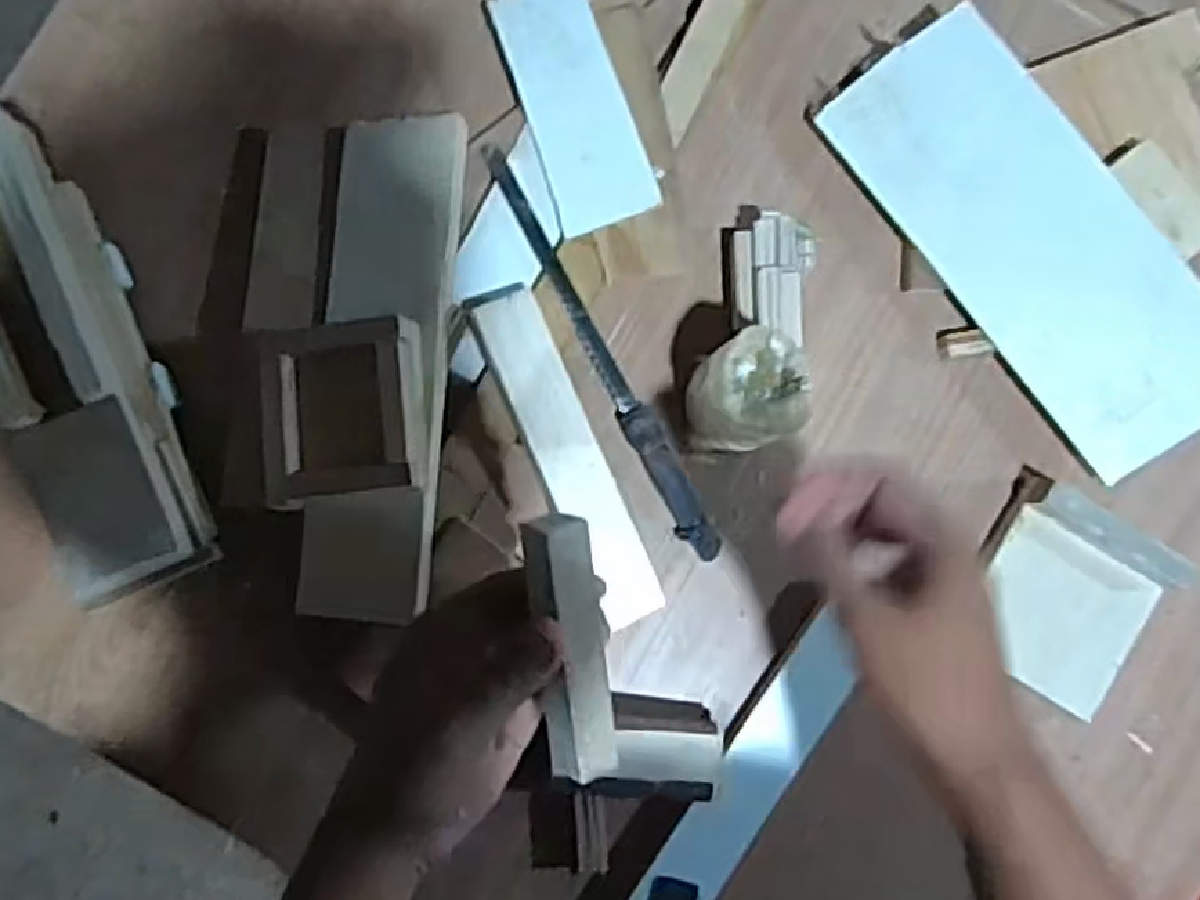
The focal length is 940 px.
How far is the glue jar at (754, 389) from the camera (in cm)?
57.4
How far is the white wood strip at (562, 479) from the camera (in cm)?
60.1
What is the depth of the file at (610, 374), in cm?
62.2
